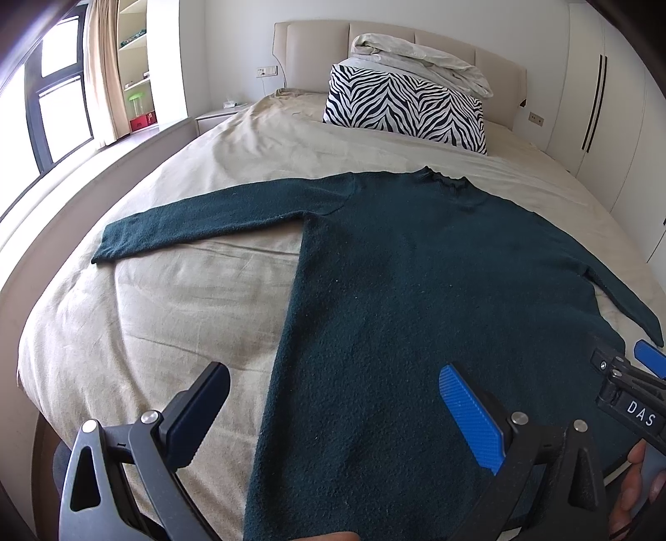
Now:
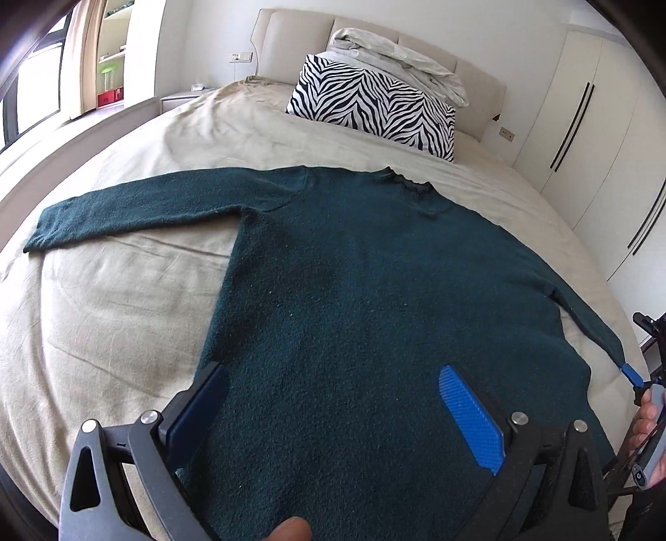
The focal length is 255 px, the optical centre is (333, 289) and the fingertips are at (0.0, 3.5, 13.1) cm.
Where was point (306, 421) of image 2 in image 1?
[373, 380]
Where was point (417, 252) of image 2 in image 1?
[458, 243]
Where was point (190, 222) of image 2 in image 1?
[259, 227]
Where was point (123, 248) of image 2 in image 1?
[199, 253]
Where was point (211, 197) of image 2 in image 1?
[273, 206]
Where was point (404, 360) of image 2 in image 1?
[450, 331]
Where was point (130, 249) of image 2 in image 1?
[207, 253]
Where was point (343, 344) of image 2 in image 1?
[400, 319]
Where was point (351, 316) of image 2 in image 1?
[405, 297]
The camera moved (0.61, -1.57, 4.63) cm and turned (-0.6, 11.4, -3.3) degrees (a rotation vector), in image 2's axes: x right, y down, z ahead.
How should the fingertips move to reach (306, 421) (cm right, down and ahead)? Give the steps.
Match in image 1: (373, 380)
Lens distortion: too large to triangulate
Estimated depth ≈ 15.7 cm
Right of the camera ≈ -1.8 cm
Down from the camera ≈ 9.0 cm
Offset = (right, down, depth) − fingertips = (-1.8, 9.0, 15.7) − (0.0, 3.5, 13.1) = (-1.8, 5.5, 2.6) cm
Is that point where the fingertips would close? no
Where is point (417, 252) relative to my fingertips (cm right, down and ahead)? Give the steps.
Match in image 1: (458, 243)
Lens distortion: too large to triangulate
Estimated depth ≈ 31.0 cm
Right of the camera ≈ 10.7 cm
Down from the camera ≈ -4.6 cm
Offset = (right, down, depth) − fingertips = (10.7, -4.6, 31.0) − (0.0, 3.5, 13.1) = (10.7, -8.1, 17.9) cm
Is that point where the fingertips would close? no
